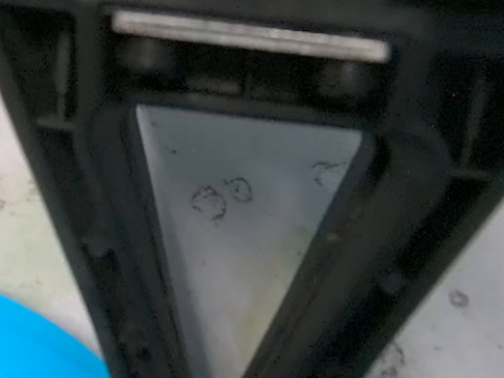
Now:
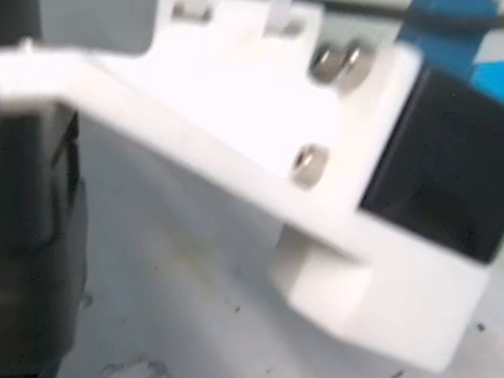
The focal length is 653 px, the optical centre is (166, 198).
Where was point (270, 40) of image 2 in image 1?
moved
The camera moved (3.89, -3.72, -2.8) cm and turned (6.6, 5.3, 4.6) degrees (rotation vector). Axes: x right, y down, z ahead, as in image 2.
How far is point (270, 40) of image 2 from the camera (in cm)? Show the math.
In image 1: it moved, so can't triangulate
Estimated depth ≈ 11.4 cm
